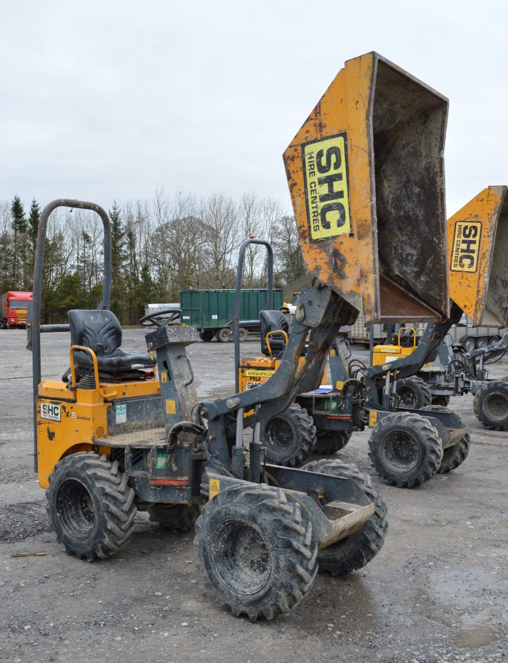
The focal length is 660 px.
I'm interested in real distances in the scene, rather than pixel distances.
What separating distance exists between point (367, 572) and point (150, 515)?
76.8 inches

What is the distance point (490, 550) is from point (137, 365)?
321 cm

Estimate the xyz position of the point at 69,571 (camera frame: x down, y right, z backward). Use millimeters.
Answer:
(1710, -1314, -4699)

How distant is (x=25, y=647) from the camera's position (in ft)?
11.8

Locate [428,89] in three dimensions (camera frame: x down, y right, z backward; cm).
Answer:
(-147, 106, -401)

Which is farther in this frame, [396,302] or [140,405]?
[140,405]

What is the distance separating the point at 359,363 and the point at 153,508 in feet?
14.5

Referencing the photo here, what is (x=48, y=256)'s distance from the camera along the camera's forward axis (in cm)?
4709

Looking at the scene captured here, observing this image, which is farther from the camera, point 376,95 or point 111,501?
point 111,501

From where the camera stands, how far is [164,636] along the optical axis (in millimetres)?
3721

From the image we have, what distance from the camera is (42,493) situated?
21.9 feet

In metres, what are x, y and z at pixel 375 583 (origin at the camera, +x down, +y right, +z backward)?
(1.74, 0.84, -4.56)

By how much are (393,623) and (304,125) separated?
3.01 m

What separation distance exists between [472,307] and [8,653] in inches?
206

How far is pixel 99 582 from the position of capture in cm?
450

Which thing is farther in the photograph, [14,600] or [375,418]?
[375,418]

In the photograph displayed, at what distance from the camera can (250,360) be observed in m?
8.85

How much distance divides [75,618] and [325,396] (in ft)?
16.2

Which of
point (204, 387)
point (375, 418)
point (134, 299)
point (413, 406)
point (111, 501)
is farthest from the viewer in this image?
point (134, 299)

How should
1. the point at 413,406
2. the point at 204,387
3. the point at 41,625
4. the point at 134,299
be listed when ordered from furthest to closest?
the point at 134,299
the point at 204,387
the point at 413,406
the point at 41,625

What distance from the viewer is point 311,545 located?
12.4 feet

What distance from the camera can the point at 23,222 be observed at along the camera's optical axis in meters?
53.5

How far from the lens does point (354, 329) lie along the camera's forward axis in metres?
25.1
